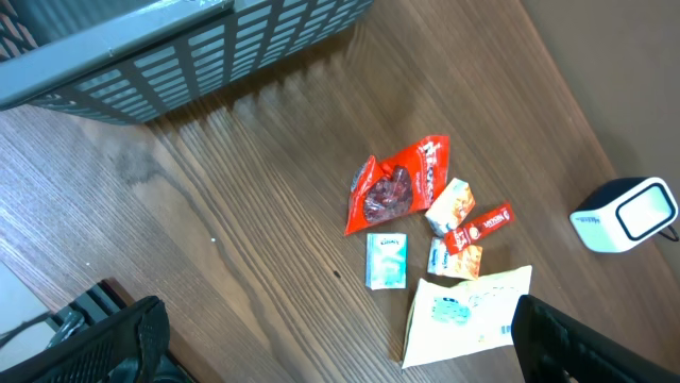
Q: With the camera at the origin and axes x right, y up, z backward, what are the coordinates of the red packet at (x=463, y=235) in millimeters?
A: [178, -62, -497]
